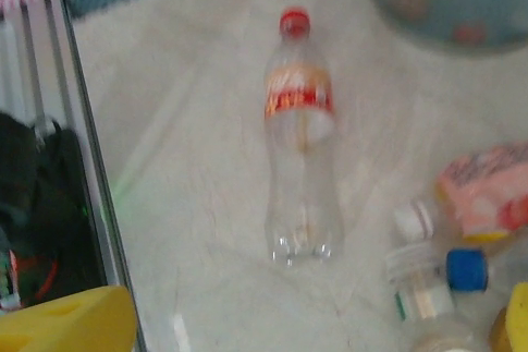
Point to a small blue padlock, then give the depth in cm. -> Can't see any small blue padlock
